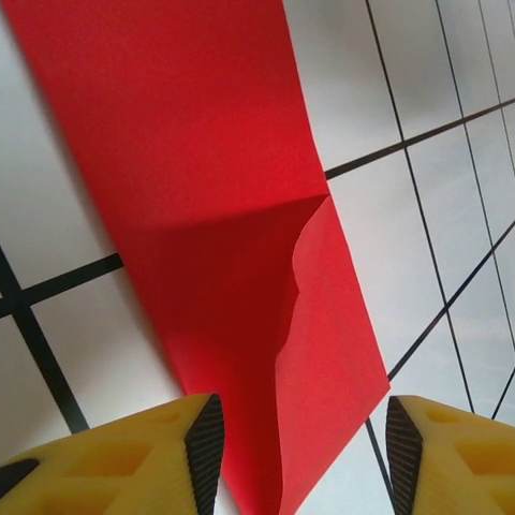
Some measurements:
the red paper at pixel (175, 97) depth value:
0.128 m
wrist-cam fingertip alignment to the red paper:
0.039 m left / 0.060 m up
